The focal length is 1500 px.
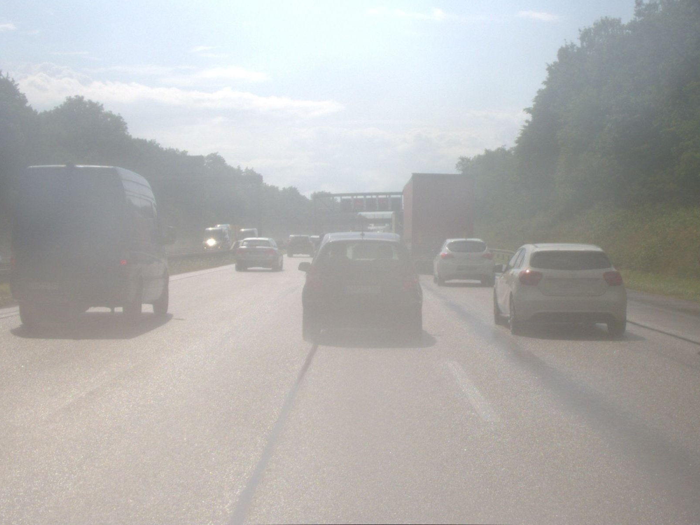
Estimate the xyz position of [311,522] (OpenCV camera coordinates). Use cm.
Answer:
(-21, 139, 809)

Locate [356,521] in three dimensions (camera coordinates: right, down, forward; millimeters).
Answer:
(36, 1378, 8027)

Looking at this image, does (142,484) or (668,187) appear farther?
(668,187)

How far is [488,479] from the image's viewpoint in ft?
31.1

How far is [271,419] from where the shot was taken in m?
12.4

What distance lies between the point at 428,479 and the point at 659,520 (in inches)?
68.9

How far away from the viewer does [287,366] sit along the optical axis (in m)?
17.4

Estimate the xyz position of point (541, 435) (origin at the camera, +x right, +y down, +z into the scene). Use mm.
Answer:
(1476, 1321, 11538)

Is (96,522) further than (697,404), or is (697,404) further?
(697,404)

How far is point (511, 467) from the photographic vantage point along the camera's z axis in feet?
32.8

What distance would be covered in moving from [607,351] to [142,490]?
38.3 feet

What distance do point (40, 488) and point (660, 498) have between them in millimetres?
3717

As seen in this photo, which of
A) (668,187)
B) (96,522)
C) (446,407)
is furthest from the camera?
(668,187)

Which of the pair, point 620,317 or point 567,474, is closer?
point 567,474

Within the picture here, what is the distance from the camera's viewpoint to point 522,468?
9.97 meters

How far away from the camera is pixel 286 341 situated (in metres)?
21.2

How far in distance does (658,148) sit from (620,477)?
71837 mm

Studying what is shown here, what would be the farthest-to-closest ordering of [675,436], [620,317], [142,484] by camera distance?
[620,317] > [675,436] > [142,484]

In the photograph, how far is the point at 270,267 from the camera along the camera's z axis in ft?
210

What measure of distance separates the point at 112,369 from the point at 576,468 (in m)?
8.08

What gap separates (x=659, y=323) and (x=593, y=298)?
4.33m

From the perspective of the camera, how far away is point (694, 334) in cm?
2337

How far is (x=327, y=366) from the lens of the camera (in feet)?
57.0
